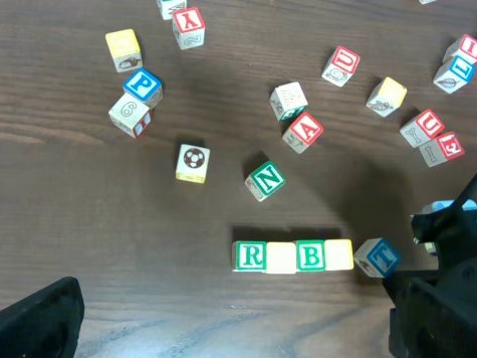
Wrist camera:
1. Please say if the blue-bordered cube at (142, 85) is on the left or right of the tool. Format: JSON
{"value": "left"}
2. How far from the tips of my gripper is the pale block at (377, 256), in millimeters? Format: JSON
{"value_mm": 277}
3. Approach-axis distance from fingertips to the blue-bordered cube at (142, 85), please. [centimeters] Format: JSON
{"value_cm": 27.7}
